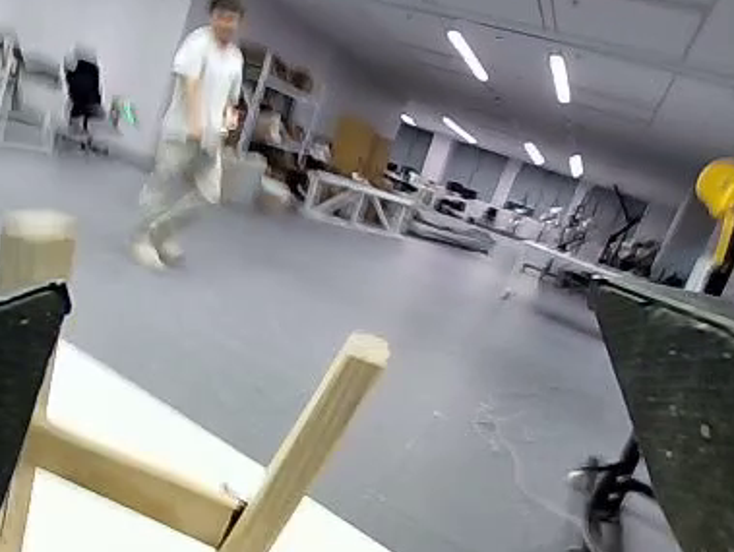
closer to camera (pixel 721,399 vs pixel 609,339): pixel 721,399
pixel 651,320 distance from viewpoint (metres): 0.08
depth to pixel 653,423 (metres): 0.08
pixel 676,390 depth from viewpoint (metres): 0.08
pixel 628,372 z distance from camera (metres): 0.09
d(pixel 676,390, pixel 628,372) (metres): 0.01
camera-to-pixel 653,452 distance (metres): 0.08
